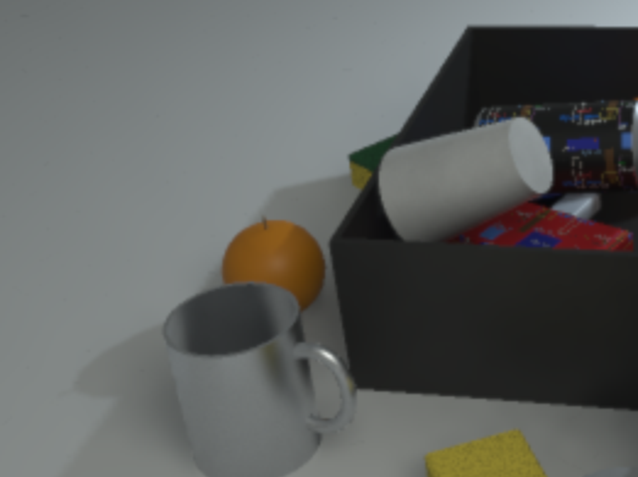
From the camera, how far is the can at pixel [590, 143]? ~92cm.
Could you work out the distance between the cup at pixel [463, 179] and the can at pixel [590, 143]? ~11cm.
How far away does the spot at pixel [578, 77] sit from the point where this was shot? ~117cm.
What distance is there between the spot at pixel [592, 297] and the spot at pixel [578, 77]? ~38cm.
What's the distance from my viewpoint to the cup at pixel [463, 179]? ~88cm.
Work out how far the spot at pixel [465, 426] is from the camera's viewpoint. ~89cm.
